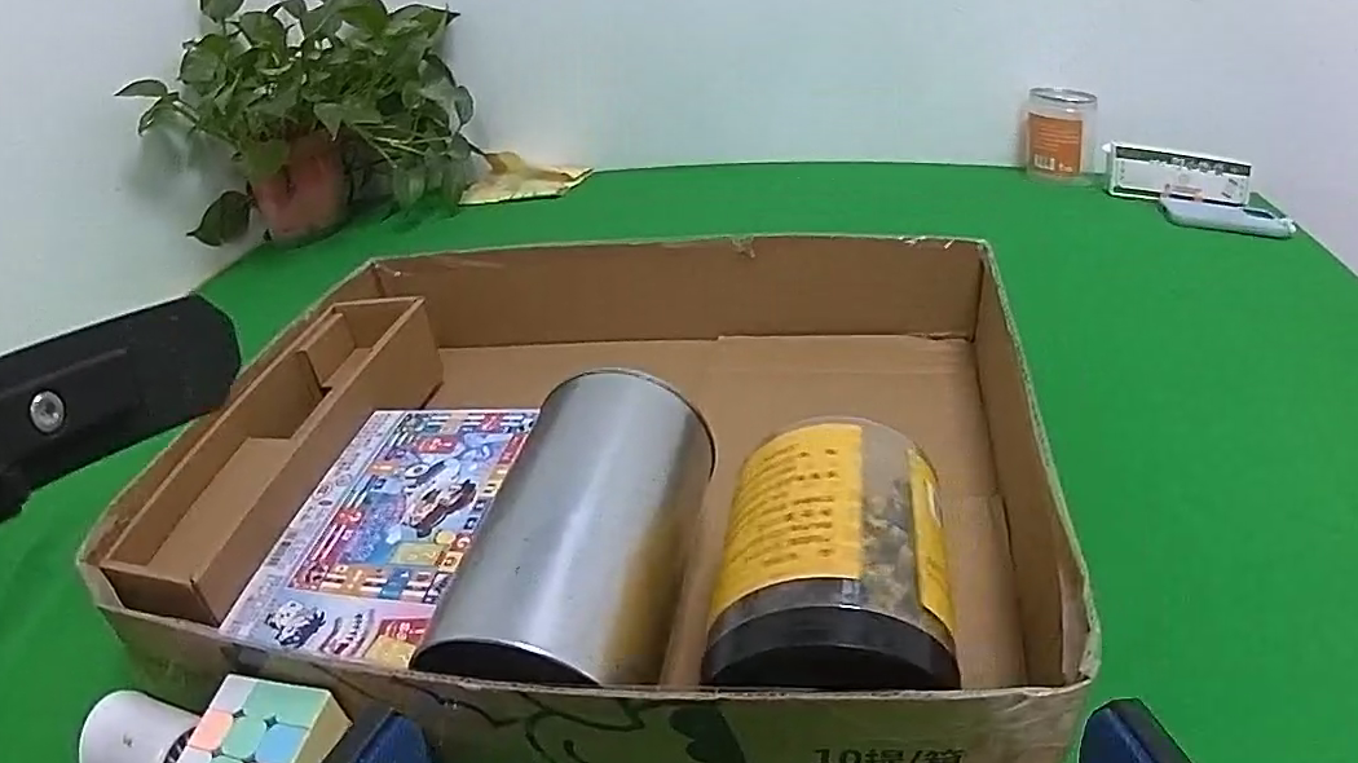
From the camera's viewpoint, on which side of the orange jar at (1059, 135) is the pastel cube at (251, 736) not located: left or right?
Answer: Right
If the items were listed from top to bottom as they appear in the image, would the potted plant come before the pastel cube at (251, 736)?
Answer: Yes
Suppose one were moved onto the camera's line of sight to the other, both keeping their distances. Which of the yellow-labelled jar at (833, 542) or the potted plant would be blocked?
Answer: The potted plant
In a frame centered on the yellow-labelled jar at (833, 542) with image x pointing right, is the x coordinate of the pastel cube at (251, 736) negative or positive?
Answer: Negative
Held up as a printed transparency and seen from its reverse side, which side of the yellow-labelled jar at (833, 542) would the potted plant be on, right or left?
Answer: Right
Does the left side of the frame lie nearer to the orange jar at (1059, 135) than the right side does?
Answer: No
